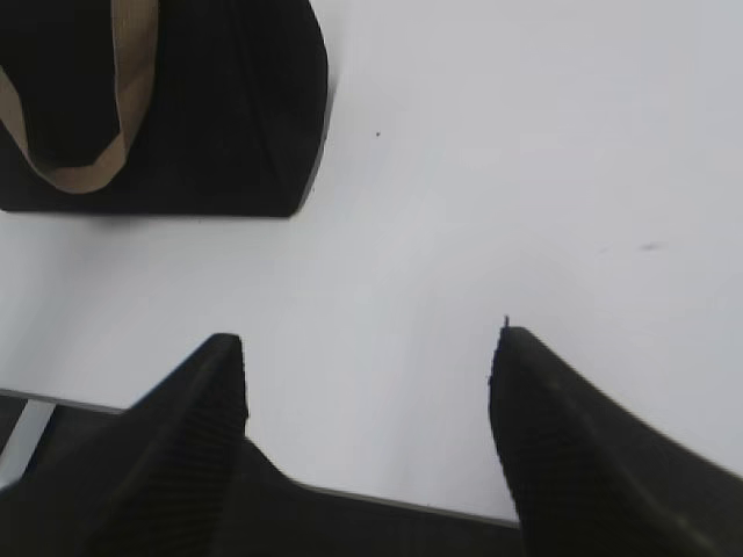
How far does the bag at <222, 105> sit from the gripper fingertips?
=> 27 cm
